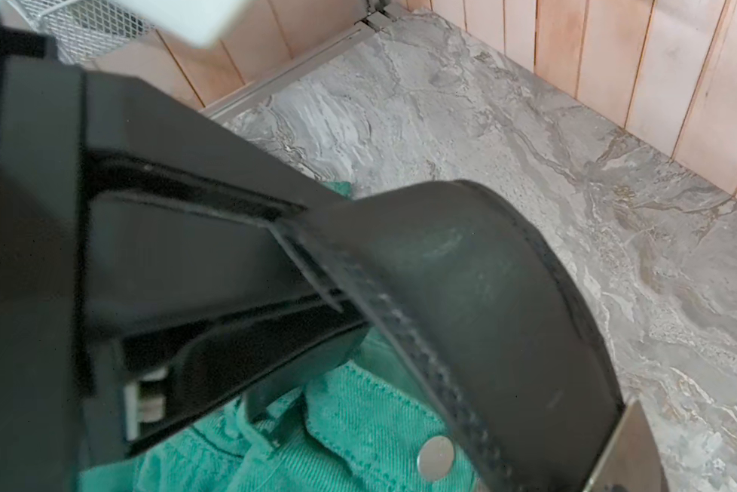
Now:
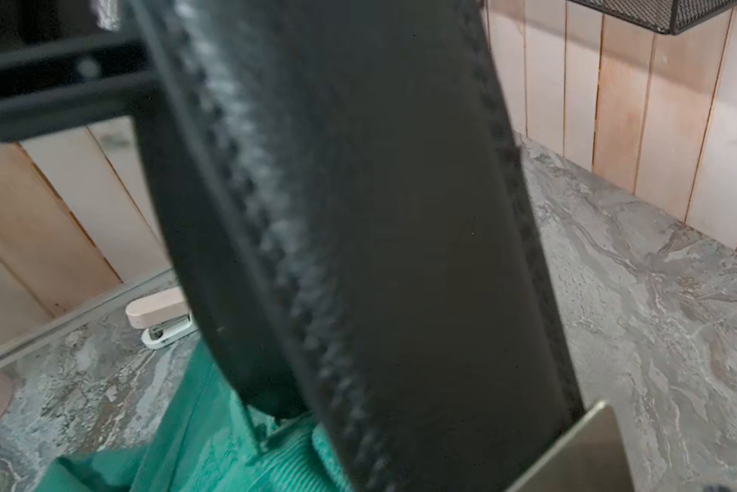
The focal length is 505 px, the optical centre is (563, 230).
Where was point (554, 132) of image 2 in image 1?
[494, 29]
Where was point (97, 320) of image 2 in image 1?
hidden
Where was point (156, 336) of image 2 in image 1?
hidden
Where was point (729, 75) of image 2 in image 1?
out of view
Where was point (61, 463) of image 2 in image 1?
hidden
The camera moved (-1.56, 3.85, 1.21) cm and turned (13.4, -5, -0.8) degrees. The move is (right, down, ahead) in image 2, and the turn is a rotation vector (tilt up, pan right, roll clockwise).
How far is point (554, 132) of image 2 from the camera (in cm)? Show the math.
In image 1: (494, 29)
Lens distortion: small, but non-square pixels can throw off triangulation
Depth by eye ≈ 68.0 cm
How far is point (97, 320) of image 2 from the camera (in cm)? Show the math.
In image 1: hidden, so can't triangulate
Depth by eye ≈ 49.1 cm
